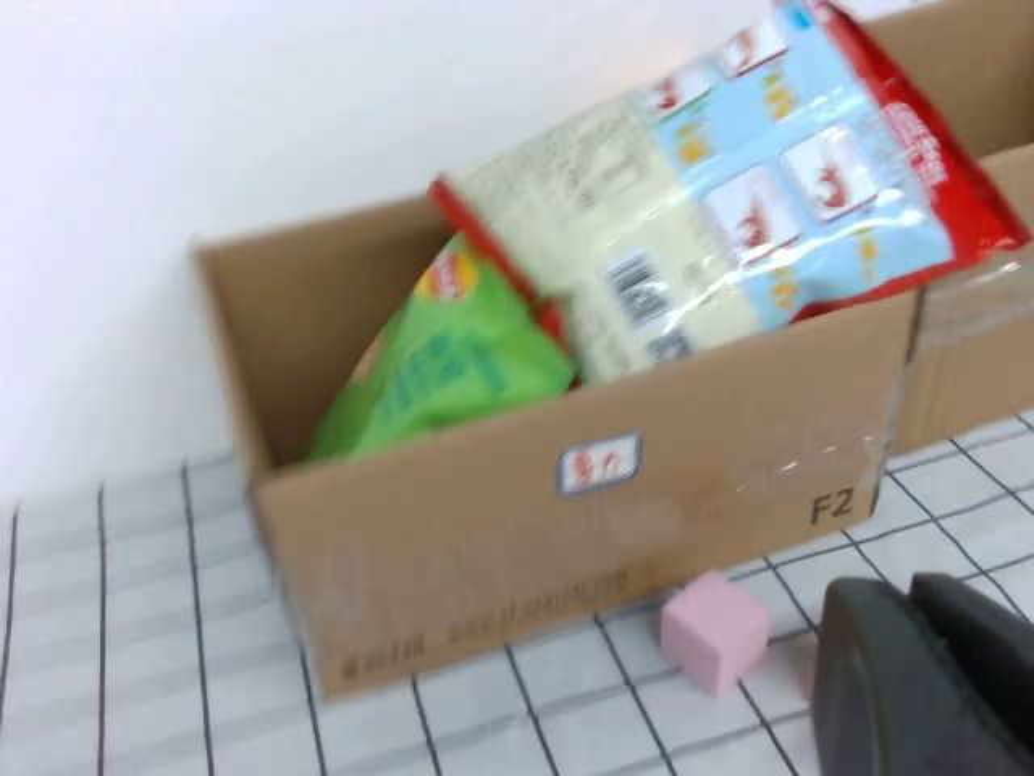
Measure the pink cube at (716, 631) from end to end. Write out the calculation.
Physical size ~ 4.9 cm
Edge pixels: (676, 592), (753, 668)
Size in pixels = sqrt((753 - 676)**2 + (668 - 592)**2) = 108 px
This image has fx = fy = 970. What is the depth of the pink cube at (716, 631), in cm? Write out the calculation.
Depth = focal length * physical size / size in pixels = 970 * 4.9 / 108 = 44.0 cm
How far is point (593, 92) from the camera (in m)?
0.560
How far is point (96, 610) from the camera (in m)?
0.533
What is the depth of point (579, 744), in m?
0.443
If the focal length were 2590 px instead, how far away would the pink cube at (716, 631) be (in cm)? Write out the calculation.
Depth = focal length * physical size / size in pixels = 2590 * 4.9 / 108 = 117.5 cm
